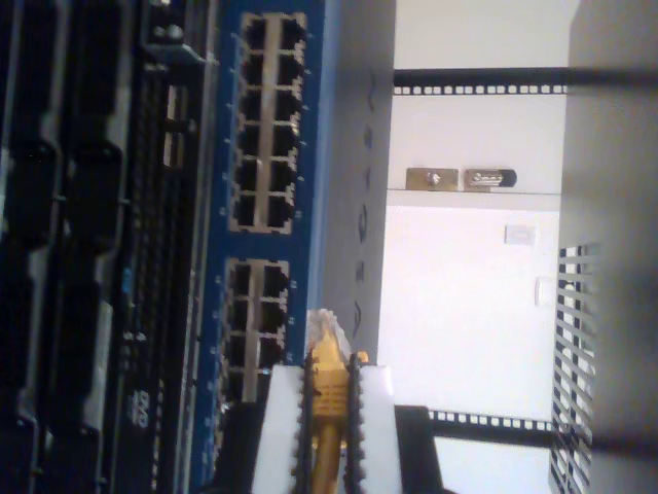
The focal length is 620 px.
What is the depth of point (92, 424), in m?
0.245
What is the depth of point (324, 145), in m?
0.258
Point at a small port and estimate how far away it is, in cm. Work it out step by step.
Position in the image: (275, 285)
Opposite edges: (276, 266), (276, 296)
Apparent span = 296 - 266 = 30 px
Actual span ≈ 1.2 cm
Distance from the camera = focal length · actual span / apparent span = 620 · 1.2 / 30 = 24.8 cm
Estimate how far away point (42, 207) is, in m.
0.254
